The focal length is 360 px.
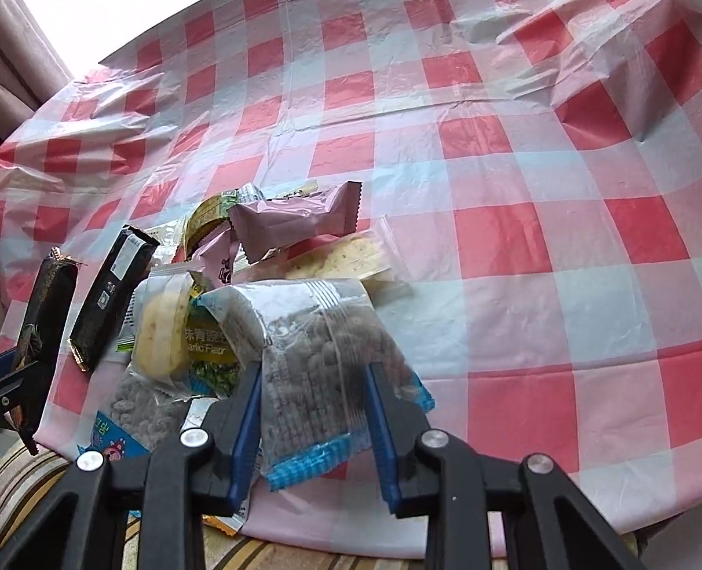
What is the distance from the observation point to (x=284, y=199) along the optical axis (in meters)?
0.215

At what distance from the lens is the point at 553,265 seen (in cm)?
18.5

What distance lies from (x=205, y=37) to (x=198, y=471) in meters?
0.590

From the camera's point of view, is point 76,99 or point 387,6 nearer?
point 387,6

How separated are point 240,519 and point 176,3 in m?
0.718

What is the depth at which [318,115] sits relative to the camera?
34.0 cm

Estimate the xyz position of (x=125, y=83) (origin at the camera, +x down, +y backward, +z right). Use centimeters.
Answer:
(-34.8, -44.5, -37.6)

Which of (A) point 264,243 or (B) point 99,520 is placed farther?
(A) point 264,243

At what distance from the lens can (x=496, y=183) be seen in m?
0.230

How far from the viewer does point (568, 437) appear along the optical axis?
0.134m

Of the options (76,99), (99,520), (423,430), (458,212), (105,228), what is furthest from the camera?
(76,99)

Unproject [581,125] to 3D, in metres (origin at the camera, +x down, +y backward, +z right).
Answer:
(-0.132, -0.233, 0.198)

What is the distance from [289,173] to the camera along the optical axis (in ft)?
0.982

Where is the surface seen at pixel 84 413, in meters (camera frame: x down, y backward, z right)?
(0.106, -0.215, -0.211)

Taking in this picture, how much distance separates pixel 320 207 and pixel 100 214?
0.362 meters

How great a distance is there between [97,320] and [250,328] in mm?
212

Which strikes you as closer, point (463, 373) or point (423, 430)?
point (423, 430)

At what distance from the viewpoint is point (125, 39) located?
0.459m

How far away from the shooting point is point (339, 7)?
1.204 feet

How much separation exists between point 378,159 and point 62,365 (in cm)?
34.8

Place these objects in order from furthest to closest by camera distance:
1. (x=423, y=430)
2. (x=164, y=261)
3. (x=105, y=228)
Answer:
(x=105, y=228)
(x=164, y=261)
(x=423, y=430)

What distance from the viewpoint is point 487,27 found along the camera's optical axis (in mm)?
298

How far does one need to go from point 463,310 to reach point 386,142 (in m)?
0.172
